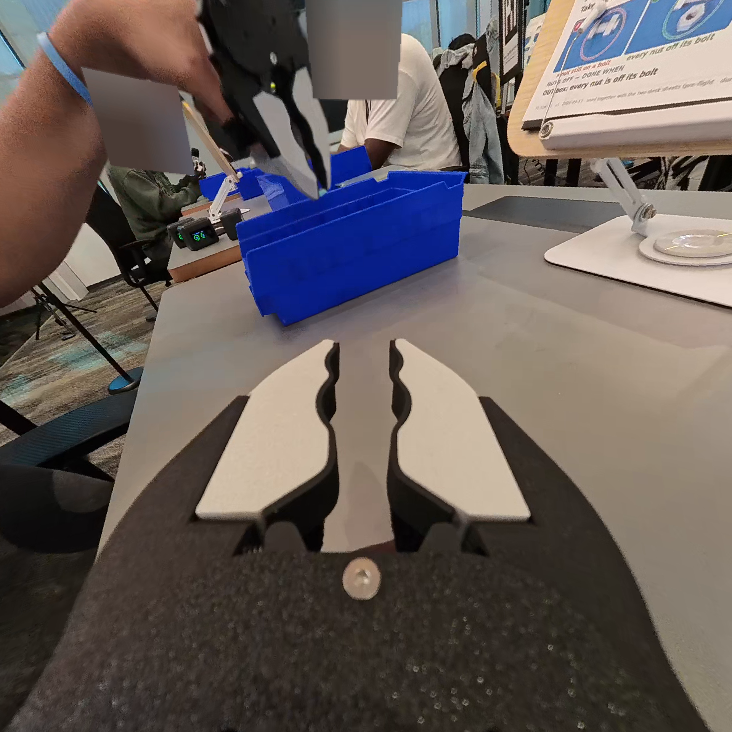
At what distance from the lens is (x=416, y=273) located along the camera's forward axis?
428mm

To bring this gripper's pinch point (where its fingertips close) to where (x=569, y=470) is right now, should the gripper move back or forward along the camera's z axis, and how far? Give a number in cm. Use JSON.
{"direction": "forward", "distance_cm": 3.1}

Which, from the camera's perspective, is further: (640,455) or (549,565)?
(640,455)

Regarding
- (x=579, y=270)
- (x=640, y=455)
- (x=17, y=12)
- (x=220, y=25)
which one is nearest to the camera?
(x=640, y=455)

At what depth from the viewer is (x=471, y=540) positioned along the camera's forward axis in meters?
0.063

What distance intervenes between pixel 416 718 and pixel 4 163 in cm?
42.4

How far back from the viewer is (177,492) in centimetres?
6.6

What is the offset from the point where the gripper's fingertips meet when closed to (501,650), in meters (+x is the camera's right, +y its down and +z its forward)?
(0.019, 0.049, -0.101)

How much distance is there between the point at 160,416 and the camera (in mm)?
307

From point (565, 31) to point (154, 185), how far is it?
2168 millimetres

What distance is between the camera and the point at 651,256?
30.8 centimetres

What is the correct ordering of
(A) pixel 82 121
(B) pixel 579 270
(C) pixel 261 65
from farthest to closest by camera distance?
(B) pixel 579 270, (A) pixel 82 121, (C) pixel 261 65

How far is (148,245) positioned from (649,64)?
7.876 feet

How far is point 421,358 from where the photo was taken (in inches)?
4.39

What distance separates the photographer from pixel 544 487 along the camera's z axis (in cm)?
6.8

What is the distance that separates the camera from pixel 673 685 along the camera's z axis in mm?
42

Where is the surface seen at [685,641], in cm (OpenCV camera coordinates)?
(12.0, 10.4, 11.5)

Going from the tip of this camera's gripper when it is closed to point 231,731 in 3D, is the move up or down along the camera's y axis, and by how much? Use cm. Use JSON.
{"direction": "down", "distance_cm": 5.2}

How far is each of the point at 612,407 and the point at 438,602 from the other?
0.212m

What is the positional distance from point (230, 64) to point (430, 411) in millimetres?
295

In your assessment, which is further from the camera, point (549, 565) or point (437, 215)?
point (437, 215)

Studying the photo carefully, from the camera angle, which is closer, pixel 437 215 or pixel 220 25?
pixel 220 25

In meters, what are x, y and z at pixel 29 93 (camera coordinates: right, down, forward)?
(-0.264, -0.213, 0.241)

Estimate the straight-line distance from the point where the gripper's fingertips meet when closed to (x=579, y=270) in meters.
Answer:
0.313

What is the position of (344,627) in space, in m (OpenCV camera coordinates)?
(-0.003, 0.037, 0.044)

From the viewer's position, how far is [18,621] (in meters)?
0.197

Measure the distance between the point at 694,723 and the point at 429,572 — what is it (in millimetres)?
36
